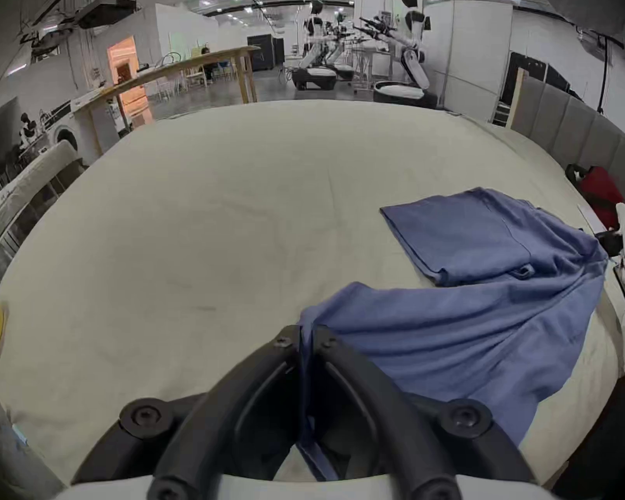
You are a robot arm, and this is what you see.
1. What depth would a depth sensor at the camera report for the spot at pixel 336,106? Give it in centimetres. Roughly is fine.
71 centimetres
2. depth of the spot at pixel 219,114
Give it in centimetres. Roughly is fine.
70 centimetres
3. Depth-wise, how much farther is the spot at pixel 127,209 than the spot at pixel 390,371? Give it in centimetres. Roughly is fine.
19 centimetres
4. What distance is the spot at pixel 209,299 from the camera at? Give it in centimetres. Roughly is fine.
22 centimetres
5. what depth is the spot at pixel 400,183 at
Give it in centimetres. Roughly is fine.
35 centimetres
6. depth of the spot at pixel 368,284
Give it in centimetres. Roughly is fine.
23 centimetres
